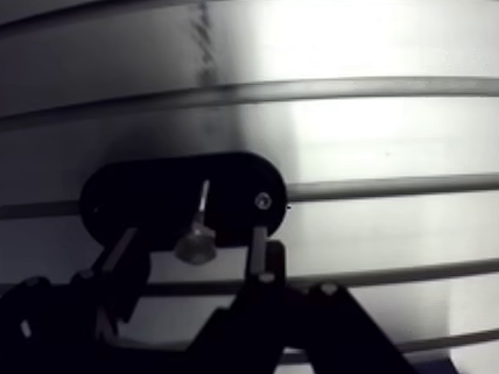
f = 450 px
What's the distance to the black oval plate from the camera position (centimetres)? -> About 21.0 centimetres from the camera.
